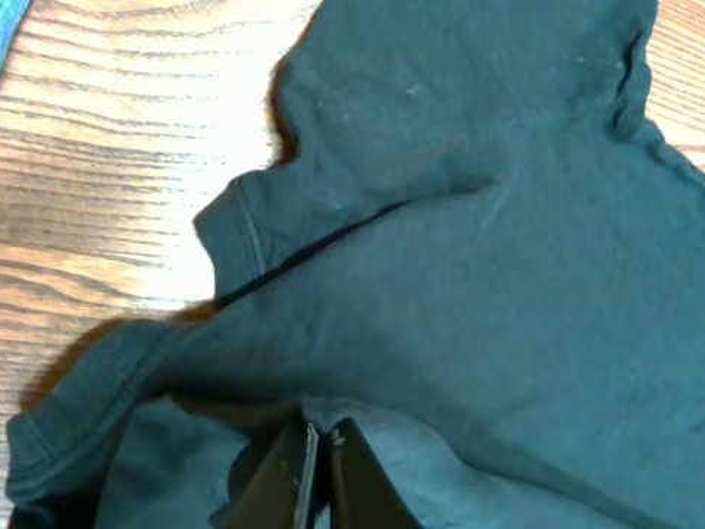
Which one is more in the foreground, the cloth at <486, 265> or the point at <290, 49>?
the point at <290, 49>
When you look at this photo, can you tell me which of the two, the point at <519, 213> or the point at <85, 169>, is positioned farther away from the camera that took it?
the point at <519, 213>
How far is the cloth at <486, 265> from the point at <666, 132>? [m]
0.145m
